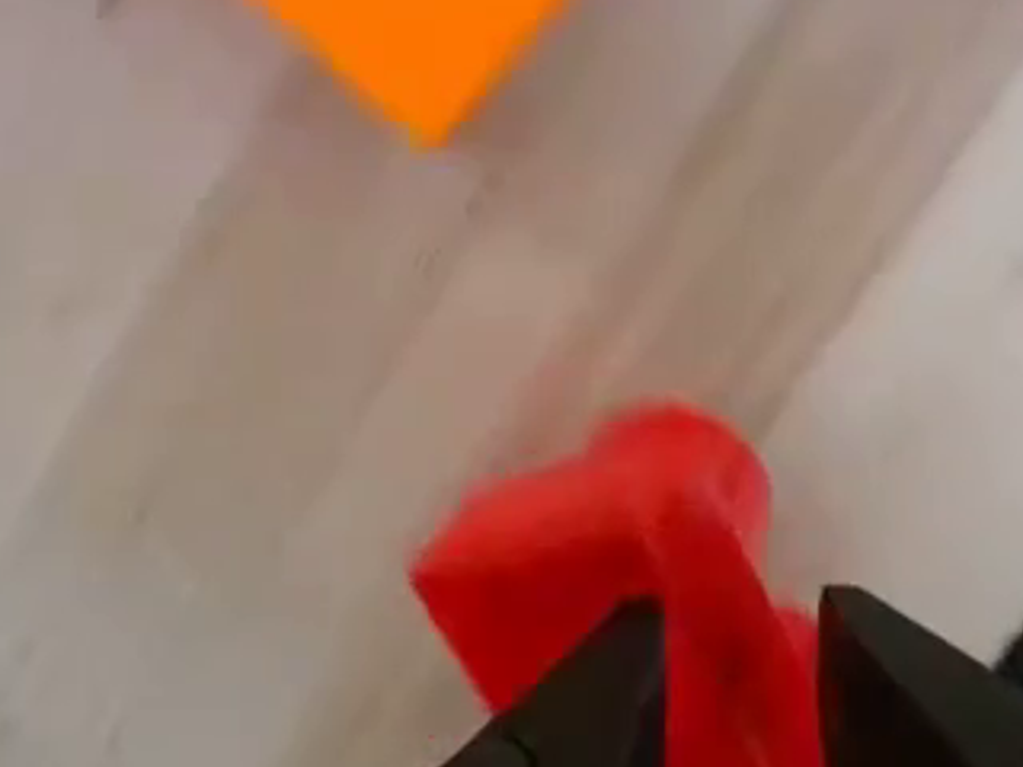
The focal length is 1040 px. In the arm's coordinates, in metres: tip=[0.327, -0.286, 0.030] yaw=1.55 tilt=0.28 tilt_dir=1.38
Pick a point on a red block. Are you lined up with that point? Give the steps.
Red block: at (724, 666)
Spot straight below the gripper: (744, 631)
Gap right in the image ≈ -0.003 m
Gap up in the image ≈ -0.003 m
Image right, in the arm's axes = (cos(yaw), sin(yaw)) = (cos(1.55), sin(1.55)) = (0.021, 1.000)
Image up, in the arm's axes = (-sin(yaw), cos(yaw)) = (-1.000, 0.021)
Move = gap right × image right + gap up × image up = -0.003 × (0.021, 1.000) + (-0.003) × (-1.000, 0.021) = (0.003, -0.003) m
Goal = tip + move = (0.327, -0.286) + (0.003, -0.003) = (0.330, -0.289) m
Distance to move = √(0.003² + (-0.003)²) = 0.004 m
Lined up (within 0.02 m)? 0.004 < 0.02, so yes
